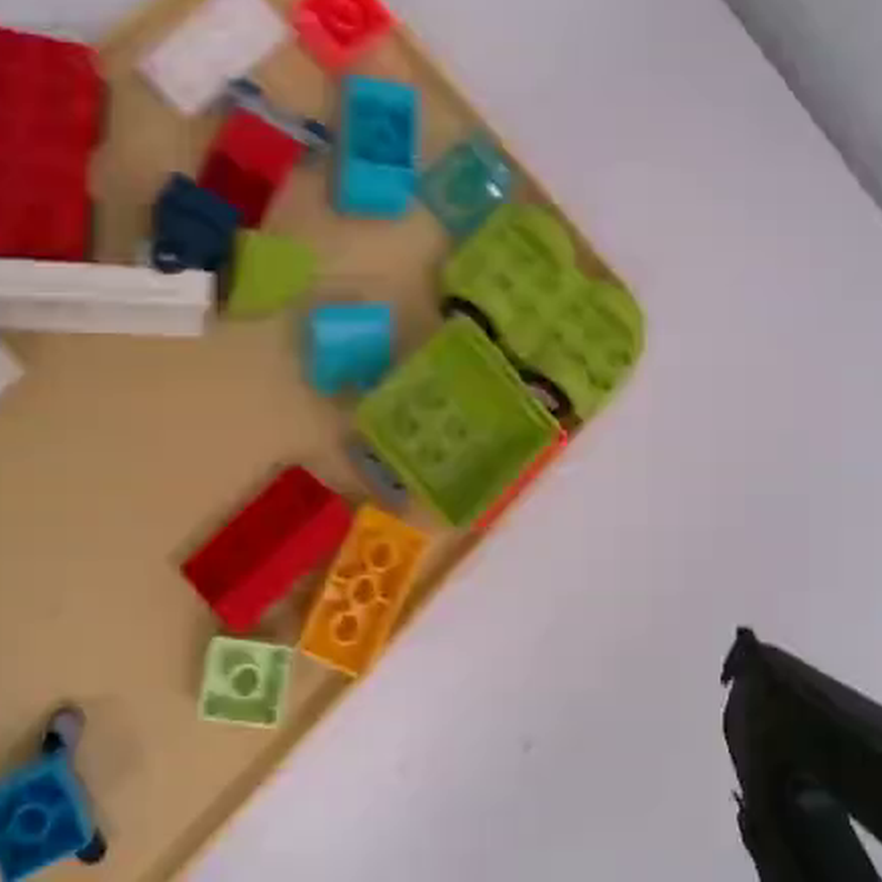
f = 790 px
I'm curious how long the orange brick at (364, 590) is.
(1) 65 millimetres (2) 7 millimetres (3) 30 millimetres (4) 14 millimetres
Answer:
(1) 65 millimetres
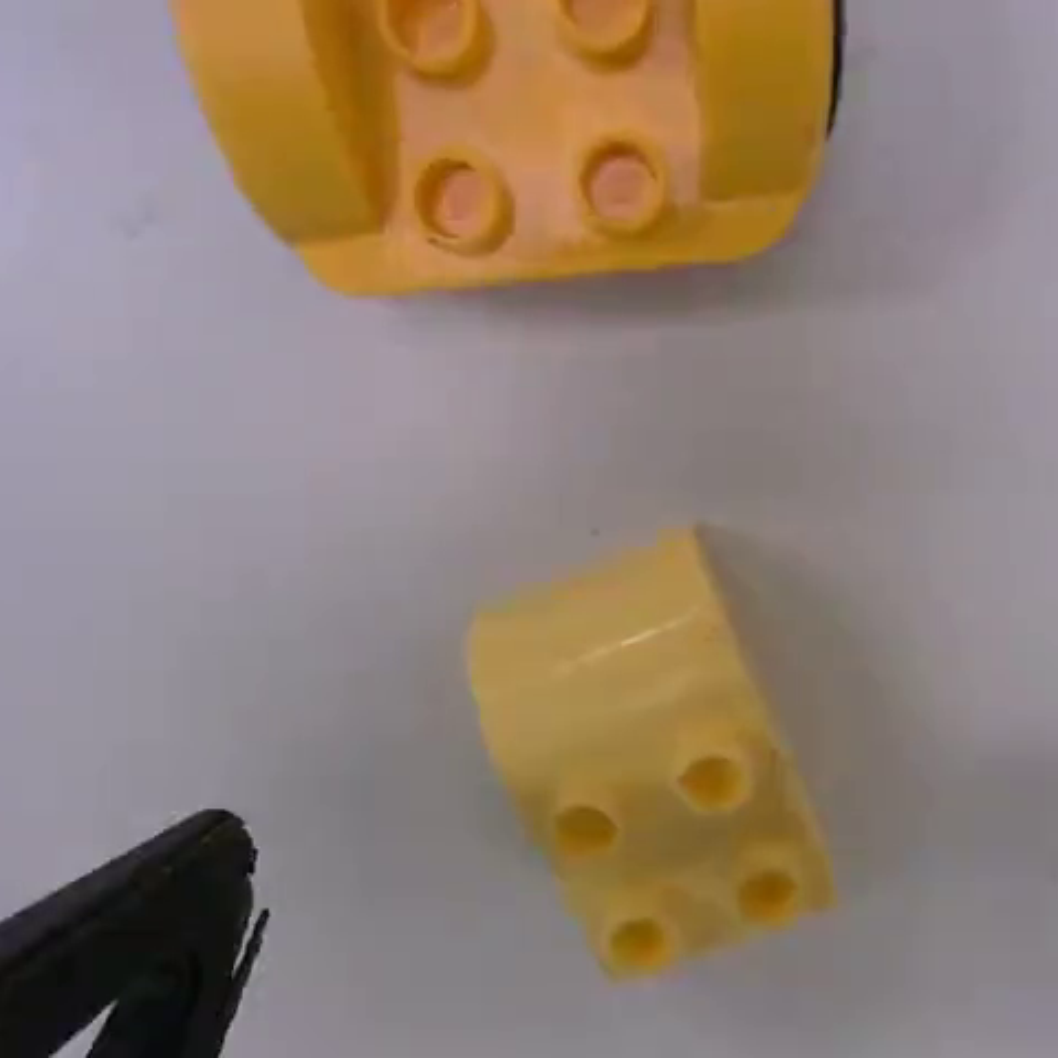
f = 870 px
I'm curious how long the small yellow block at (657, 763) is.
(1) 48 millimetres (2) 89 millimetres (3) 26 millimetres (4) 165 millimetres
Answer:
(1) 48 millimetres
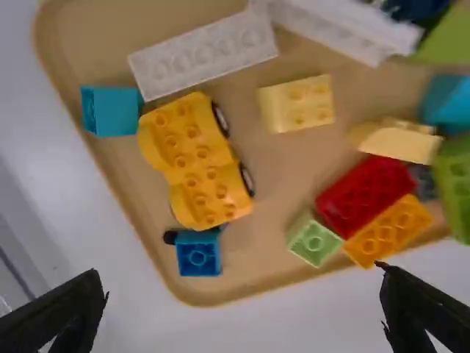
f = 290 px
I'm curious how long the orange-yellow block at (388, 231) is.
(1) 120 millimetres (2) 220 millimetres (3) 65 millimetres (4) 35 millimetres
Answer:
(3) 65 millimetres
